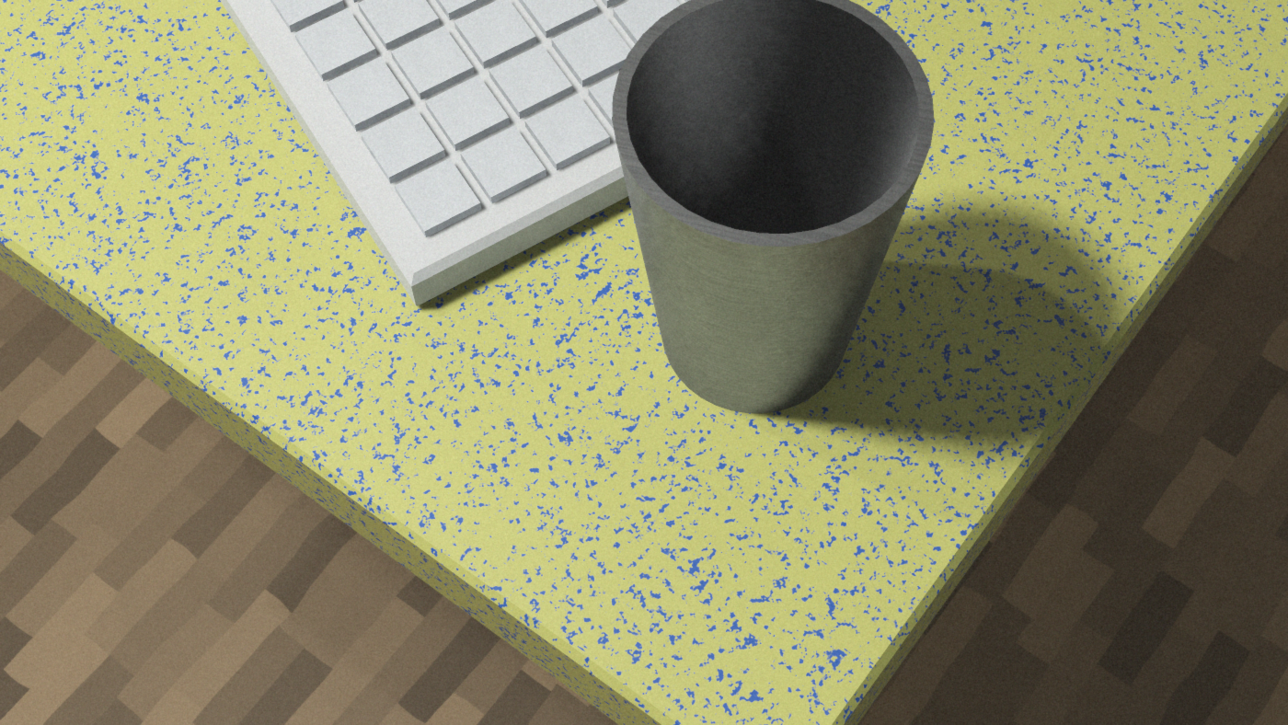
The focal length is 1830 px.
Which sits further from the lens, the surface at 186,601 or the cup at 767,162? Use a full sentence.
Of the cup at 767,162 and the surface at 186,601, the camera is farther from the surface at 186,601.
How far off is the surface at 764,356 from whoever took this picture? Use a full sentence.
Judging by eye, the surface at 764,356 is 42cm from the camera.
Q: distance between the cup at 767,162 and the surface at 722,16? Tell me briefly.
Straight-line distance, the cup at 767,162 to the surface at 722,16: 5cm.
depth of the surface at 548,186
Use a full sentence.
The camera is separated from the surface at 548,186 by 47cm.
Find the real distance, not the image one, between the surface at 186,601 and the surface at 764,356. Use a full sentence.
Taking depth into account, the surface at 186,601 and the surface at 764,356 are 81cm apart.
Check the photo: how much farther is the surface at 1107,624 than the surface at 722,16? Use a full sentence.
Relative to the surface at 722,16, the surface at 1107,624 is further back by 74cm.
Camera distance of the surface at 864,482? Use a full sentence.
Looking through the camera, the surface at 864,482 is about 44cm away.
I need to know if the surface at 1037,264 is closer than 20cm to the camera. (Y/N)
N.
